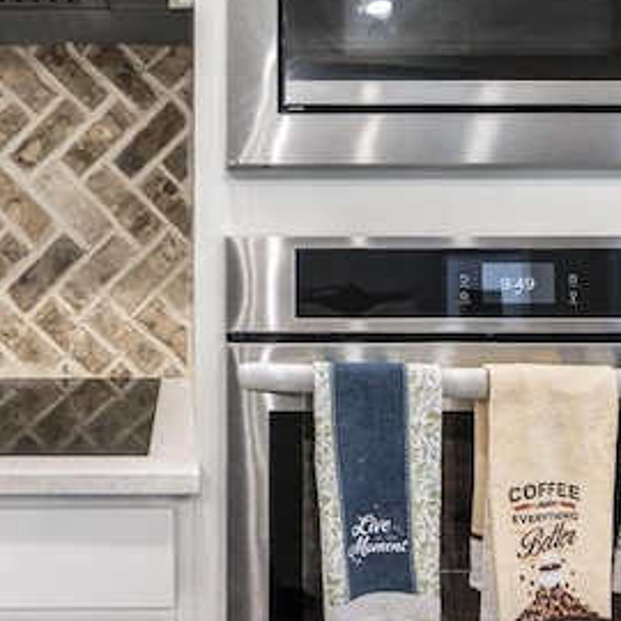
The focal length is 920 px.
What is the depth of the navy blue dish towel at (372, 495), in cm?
109.9
